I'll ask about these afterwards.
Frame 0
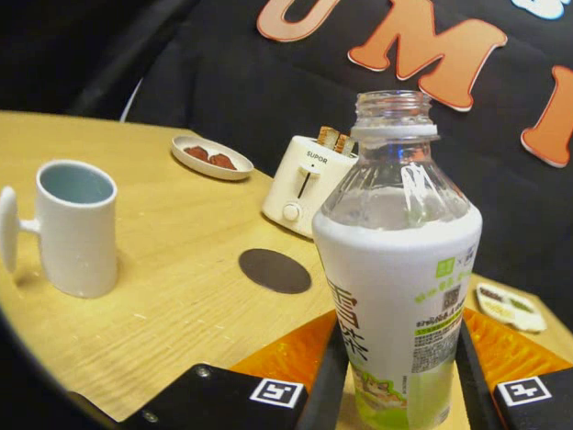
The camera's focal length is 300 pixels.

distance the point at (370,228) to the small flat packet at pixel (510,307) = 0.517 m
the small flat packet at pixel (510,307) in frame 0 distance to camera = 0.404 m
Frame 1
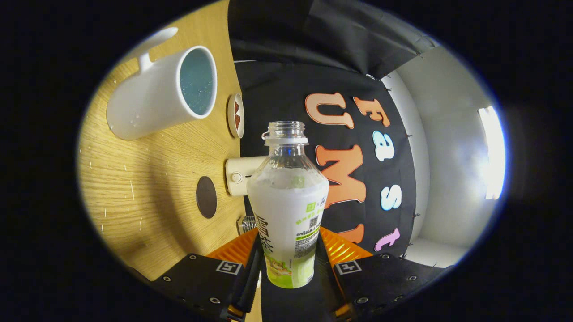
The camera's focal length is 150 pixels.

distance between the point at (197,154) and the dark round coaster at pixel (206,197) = 0.094 m
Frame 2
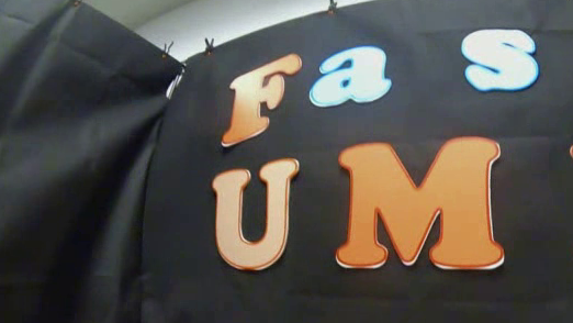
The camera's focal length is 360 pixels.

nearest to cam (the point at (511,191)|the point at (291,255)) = the point at (511,191)
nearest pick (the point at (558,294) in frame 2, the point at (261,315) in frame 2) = the point at (558,294) in frame 2
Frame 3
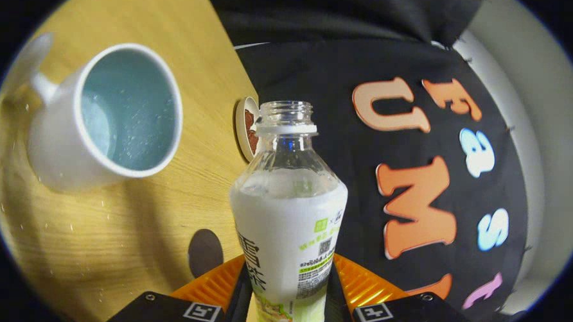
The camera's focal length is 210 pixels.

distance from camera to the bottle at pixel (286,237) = 0.082 m
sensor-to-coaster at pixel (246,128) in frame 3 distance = 0.455 m
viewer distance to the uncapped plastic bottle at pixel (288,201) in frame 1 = 0.081 m
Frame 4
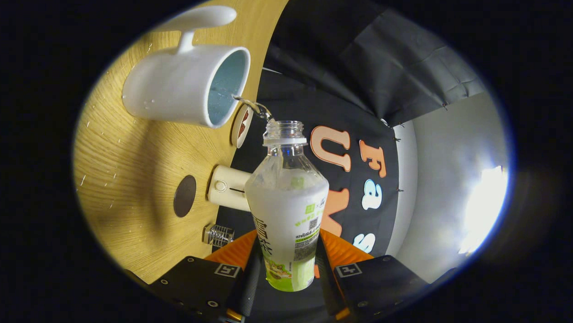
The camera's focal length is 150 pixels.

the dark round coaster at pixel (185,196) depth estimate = 0.228 m
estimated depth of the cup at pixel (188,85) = 0.053 m
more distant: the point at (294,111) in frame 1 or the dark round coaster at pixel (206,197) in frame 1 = the point at (294,111) in frame 1
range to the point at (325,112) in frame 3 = 0.743 m
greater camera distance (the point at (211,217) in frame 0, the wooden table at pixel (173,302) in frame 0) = the point at (211,217) in frame 0
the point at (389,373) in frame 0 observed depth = 0.101 m
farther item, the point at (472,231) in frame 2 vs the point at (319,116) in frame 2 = the point at (319,116) in frame 2
